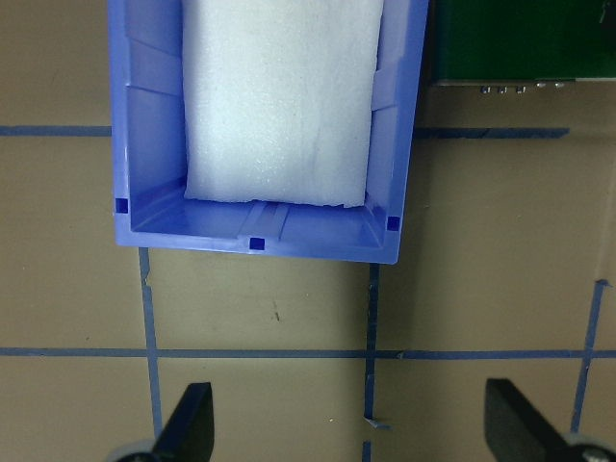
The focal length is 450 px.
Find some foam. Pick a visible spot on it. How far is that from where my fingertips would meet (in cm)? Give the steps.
Where the fingertips would meet: at (345, 392), depth ≈ 16.0 cm
Foam: at (279, 71), depth ≈ 37.9 cm
Forward = object depth - fingertip depth = 37.9 - 16.0 = 21.9 cm
Right of the fingertips ≈ -3.9 cm
Down from the fingertips ≈ -19.4 cm
Distance = √(forward² + right² + down²) = √(21.9² + (-3.9)² + (-19.4)²) = 29.5 cm
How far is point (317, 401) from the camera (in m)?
0.503
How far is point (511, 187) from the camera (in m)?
0.444
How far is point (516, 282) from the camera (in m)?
0.470
